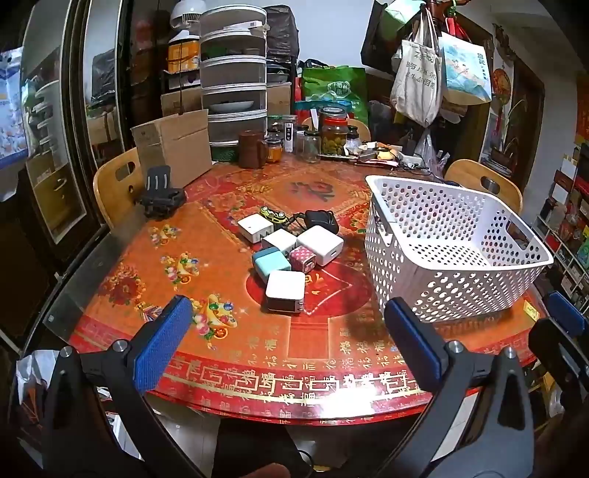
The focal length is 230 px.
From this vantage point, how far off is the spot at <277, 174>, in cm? around 65.5 cm
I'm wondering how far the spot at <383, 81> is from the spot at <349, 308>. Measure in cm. around 158.6 cm
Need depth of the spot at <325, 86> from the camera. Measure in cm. around 108.2 cm
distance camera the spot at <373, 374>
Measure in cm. around 20.4 cm
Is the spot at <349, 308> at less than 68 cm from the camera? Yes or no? yes
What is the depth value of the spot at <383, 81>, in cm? around 121.1 cm
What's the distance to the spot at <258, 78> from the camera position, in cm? around 64.0 cm
